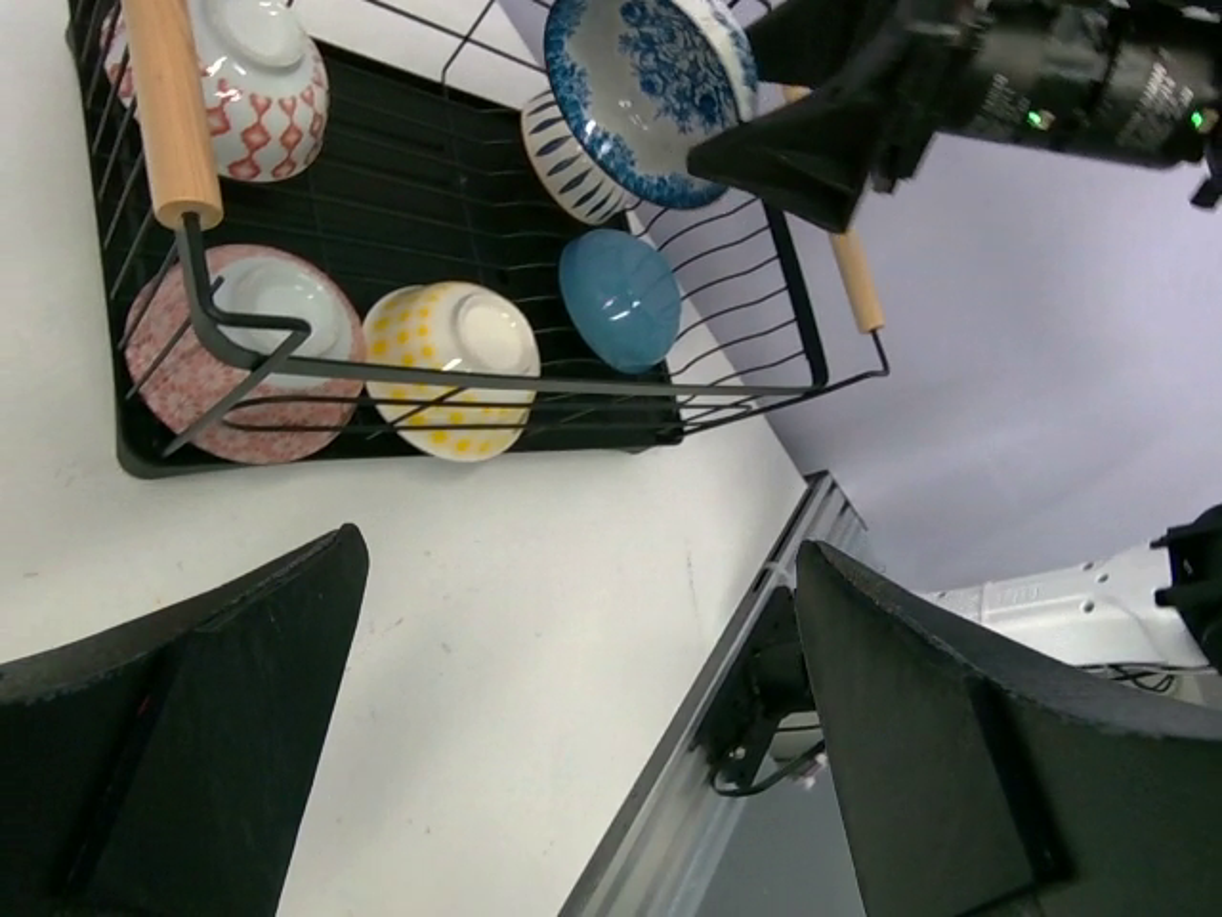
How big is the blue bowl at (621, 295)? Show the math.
Real span ≈ 11.1 cm
Edge pixels: (590, 232), (656, 363)
Span in pixels = √((656 - 590)² + (363 - 232)²) = 147 px
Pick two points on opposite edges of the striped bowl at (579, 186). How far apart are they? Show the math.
Real span ≈ 10.3 cm
Edge pixels: (523, 109), (608, 217)
Span in pixels = √((608 - 523)² + (217 - 109)²) = 137 px
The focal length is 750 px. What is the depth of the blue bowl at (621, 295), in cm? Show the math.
Distance = focal length · real span / span in pixels = 750 · 11.1 / 147 = 56.6 cm
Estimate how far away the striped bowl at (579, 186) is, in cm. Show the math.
Distance = focal length · real span / span in pixels = 750 · 10.3 / 137 = 56.4 cm
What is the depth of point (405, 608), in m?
0.475
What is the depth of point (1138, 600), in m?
0.442
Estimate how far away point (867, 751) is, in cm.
10.7
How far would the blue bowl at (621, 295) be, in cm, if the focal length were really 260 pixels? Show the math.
Distance = focal length · real span / span in pixels = 260 · 11.1 / 147 = 19.6 cm
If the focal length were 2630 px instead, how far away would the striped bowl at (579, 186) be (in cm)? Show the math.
Distance = focal length · real span / span in pixels = 2630 · 10.3 / 137 = 197.7 cm
